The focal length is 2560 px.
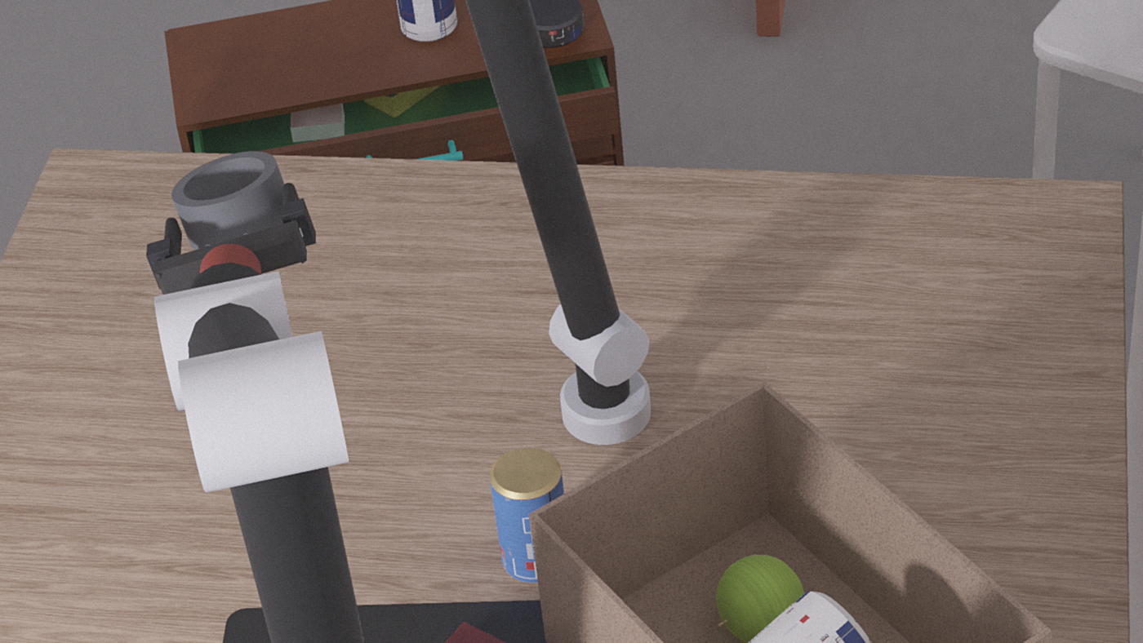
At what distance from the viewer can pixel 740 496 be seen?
94.15 inches

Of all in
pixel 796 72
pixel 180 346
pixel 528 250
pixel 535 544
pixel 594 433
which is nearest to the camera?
pixel 180 346

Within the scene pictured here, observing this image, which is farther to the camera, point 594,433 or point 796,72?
point 796,72

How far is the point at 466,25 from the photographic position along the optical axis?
3.427 m

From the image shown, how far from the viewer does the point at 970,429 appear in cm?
249.8

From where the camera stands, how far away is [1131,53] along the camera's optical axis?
10.551ft

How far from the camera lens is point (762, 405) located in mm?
2336

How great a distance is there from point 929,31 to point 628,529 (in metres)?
1.919

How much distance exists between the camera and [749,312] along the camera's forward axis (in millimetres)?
2647

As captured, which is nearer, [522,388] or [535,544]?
[535,544]

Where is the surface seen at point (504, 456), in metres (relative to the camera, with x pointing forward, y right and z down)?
(2.351, -0.061, 0.124)

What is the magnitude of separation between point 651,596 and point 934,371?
403mm

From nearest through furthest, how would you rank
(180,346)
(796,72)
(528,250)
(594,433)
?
(180,346) < (594,433) < (528,250) < (796,72)

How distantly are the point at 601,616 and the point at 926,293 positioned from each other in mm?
637

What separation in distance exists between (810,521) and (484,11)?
0.578 metres

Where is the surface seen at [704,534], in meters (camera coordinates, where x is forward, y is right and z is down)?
(2.391, 0.125, 0.199)

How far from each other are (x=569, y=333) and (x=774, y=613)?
36.6 cm

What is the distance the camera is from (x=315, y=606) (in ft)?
6.330

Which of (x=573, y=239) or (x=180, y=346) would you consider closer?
(x=180, y=346)

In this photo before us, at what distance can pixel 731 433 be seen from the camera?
233.0 cm

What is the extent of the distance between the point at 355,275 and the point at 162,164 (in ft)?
1.039

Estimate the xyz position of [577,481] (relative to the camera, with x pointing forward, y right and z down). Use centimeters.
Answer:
(248.9, 0.6, 15.6)

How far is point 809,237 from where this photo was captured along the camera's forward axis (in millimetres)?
2727
